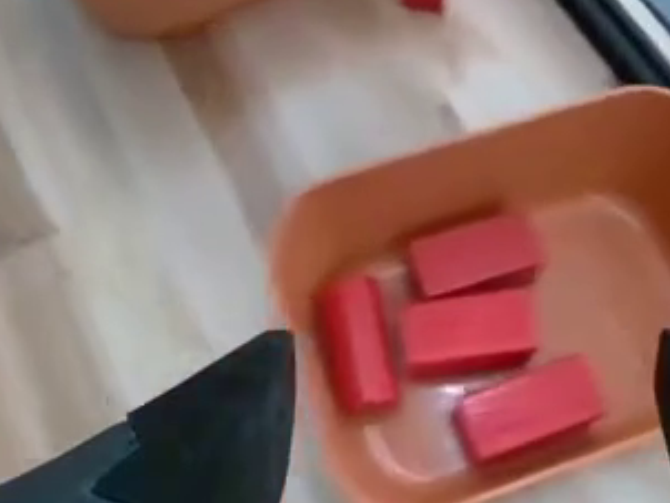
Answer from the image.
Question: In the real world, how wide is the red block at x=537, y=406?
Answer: About 3.0 centimeters, judging by the image.

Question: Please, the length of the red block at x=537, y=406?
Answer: Around 6.5 centimeters, longest side.

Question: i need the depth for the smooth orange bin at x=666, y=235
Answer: Roughly 36.4 centimeters.

